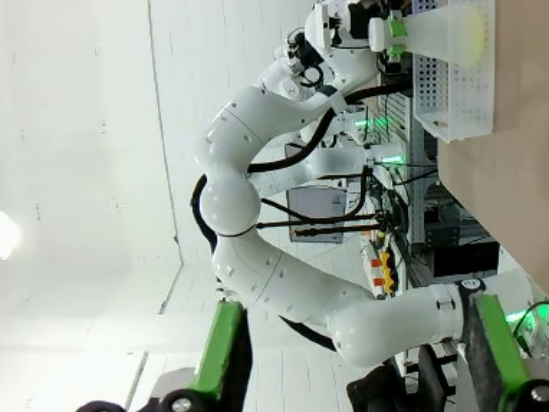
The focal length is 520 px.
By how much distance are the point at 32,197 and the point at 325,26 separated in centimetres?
474.6

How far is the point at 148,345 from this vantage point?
4.276 m

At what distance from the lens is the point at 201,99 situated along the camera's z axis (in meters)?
4.639

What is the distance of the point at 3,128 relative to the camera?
462.4 centimetres

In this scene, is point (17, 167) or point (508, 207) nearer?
point (508, 207)

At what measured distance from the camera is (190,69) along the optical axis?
4.543 metres

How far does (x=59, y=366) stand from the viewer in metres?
4.025

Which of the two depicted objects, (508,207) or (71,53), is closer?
(508,207)

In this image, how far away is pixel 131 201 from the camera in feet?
16.248

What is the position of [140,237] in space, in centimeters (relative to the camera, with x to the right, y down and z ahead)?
(-134.4, 31.9, 507.5)

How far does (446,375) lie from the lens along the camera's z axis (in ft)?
8.620

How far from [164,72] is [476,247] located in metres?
3.227

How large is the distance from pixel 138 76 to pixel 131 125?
0.460m

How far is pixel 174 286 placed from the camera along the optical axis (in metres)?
5.058

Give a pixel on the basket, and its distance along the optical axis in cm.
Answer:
(456, 111), 71.8 cm

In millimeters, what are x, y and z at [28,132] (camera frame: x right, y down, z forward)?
(-2416, -678, 4656)

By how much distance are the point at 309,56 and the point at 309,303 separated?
0.456 meters

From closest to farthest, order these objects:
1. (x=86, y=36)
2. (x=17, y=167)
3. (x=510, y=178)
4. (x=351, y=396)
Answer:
(x=510, y=178)
(x=351, y=396)
(x=86, y=36)
(x=17, y=167)
